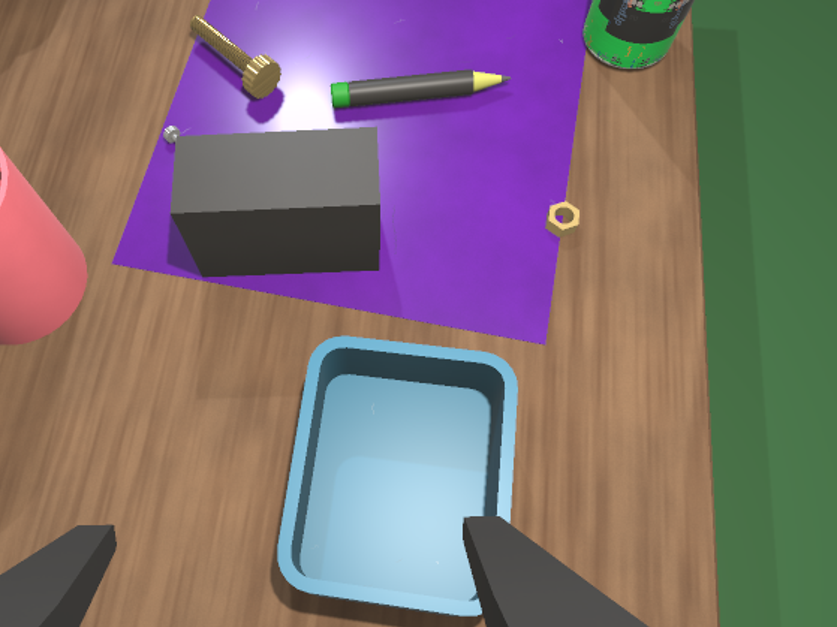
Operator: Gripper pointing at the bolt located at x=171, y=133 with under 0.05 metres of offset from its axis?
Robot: No.
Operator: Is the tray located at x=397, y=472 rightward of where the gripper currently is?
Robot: Yes.
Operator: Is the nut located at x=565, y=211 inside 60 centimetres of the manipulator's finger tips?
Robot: Yes.
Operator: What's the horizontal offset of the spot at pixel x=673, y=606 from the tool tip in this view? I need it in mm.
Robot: 162 right
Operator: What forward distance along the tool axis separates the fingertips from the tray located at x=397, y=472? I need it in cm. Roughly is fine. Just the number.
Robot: 20
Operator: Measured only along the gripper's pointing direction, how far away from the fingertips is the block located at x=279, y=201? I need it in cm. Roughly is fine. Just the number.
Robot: 23
